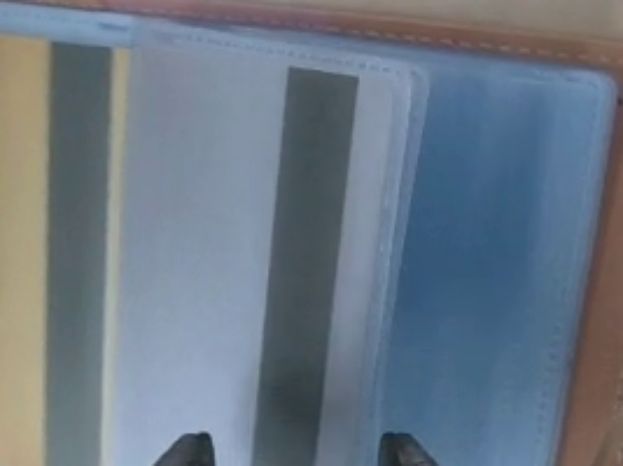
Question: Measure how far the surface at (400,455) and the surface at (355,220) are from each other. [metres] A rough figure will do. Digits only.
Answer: 0.04

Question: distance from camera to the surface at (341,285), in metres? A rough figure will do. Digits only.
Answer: 0.15

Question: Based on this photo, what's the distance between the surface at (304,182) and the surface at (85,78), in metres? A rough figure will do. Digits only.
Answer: 0.05

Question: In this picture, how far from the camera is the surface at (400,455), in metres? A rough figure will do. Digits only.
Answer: 0.13

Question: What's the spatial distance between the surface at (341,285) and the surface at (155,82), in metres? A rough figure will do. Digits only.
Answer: 0.05

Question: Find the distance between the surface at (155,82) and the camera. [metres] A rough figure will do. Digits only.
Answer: 0.17

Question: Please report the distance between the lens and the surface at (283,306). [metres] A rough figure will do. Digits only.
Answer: 0.16

